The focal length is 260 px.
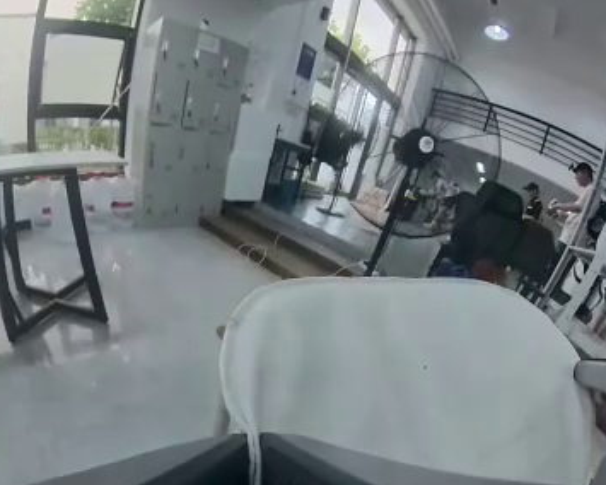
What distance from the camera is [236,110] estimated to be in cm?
276.6

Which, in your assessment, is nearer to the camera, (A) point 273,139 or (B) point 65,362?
(B) point 65,362

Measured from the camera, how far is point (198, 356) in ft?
3.521

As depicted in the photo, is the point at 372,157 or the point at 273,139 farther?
the point at 372,157

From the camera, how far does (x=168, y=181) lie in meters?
2.462

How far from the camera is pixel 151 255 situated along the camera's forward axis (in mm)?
1925

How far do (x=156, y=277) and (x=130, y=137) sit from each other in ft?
6.125

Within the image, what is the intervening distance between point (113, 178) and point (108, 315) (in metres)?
1.622

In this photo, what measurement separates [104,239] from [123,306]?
114.0 cm

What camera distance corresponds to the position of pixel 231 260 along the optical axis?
223.4 cm

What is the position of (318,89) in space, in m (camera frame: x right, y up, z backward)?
(0.343, 2.765, -4.641)

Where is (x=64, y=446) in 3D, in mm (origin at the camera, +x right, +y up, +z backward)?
(-762, -631, -448)

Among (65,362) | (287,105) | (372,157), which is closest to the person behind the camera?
(65,362)

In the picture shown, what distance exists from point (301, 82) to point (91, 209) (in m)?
3.450

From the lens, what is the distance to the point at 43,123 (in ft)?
6.175

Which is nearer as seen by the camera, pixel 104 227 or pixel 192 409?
pixel 192 409

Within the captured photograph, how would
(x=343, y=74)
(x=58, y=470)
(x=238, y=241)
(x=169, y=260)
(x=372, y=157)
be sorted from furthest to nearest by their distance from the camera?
(x=372, y=157)
(x=343, y=74)
(x=238, y=241)
(x=169, y=260)
(x=58, y=470)

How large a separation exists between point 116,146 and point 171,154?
3.130 feet

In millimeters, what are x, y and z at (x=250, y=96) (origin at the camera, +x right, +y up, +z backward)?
(-538, 1681, -2861)

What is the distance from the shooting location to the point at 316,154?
15.140ft

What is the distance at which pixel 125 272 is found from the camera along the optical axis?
1.569 metres

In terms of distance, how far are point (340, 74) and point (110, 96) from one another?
13.450ft

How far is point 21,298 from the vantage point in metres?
0.973
